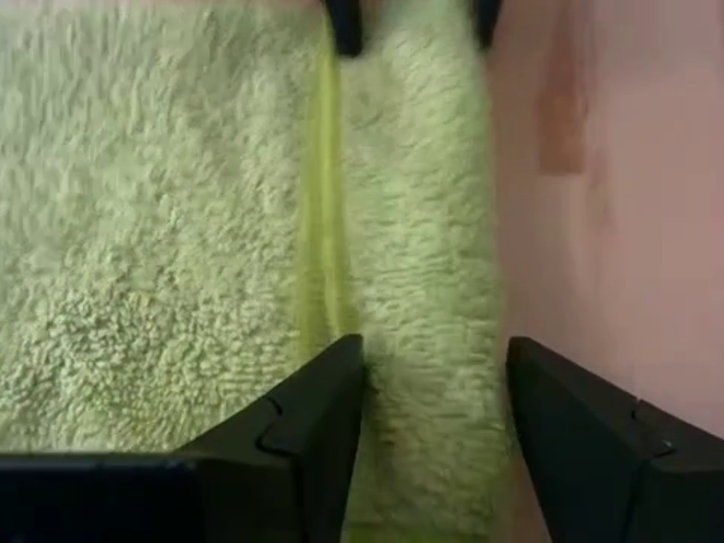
Q1. Please determine whether point (261,91) is closer to the camera than point (433,331). Return JSON.
A1. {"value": false}

Q2. Give the depth of point (670,335) relative to the camera. (in centimeters) A rough figure will do. Return JSON.
A2. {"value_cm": 11}

Q3. What's the 3D distance point (670,335) to point (261,91)? (in centimeters) A rough figure will do. Return JSON.
A3. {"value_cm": 12}

